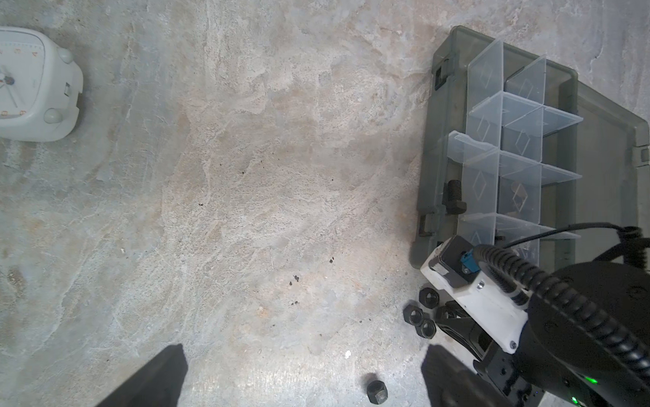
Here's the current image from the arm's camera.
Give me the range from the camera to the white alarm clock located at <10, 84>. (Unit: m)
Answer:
0.216 metres.
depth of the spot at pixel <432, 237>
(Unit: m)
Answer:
I'd estimate 0.298 metres.
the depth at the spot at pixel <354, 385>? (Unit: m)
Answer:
That's 0.292 metres.
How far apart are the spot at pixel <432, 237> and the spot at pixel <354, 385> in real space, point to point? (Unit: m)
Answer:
Close to 0.181 metres.
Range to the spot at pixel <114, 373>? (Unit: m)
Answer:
0.232 metres.
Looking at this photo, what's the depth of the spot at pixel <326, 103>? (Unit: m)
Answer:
Somewhere near 0.337 metres.
